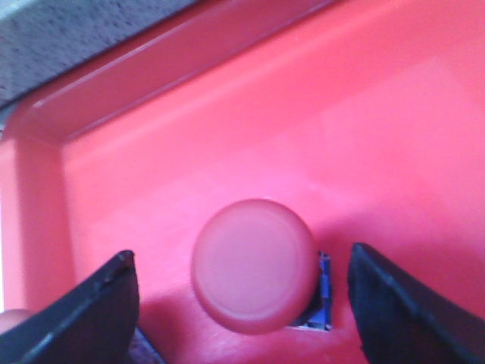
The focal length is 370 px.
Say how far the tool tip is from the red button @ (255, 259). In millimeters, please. 11 millimeters
